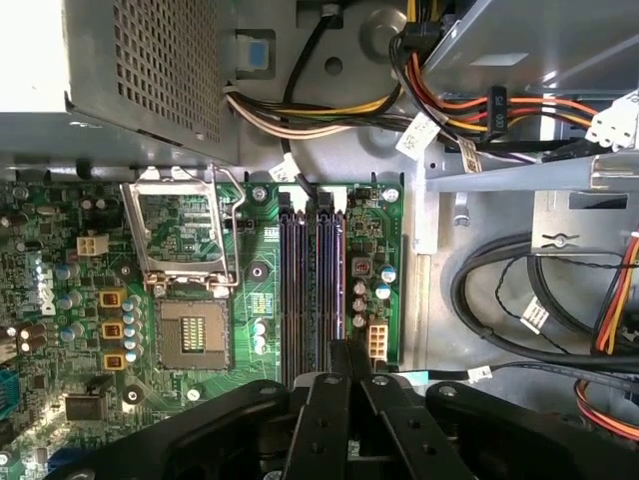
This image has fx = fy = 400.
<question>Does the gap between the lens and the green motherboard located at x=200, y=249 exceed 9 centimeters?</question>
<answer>Yep</answer>
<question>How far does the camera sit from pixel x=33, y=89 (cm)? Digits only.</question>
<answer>7.3</answer>
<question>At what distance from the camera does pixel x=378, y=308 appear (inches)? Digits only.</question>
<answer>8.8</answer>
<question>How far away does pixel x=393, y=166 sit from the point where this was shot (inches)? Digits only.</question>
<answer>8.8</answer>
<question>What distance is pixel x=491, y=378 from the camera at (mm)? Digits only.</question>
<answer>243</answer>
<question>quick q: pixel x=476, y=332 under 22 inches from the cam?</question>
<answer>Yep</answer>
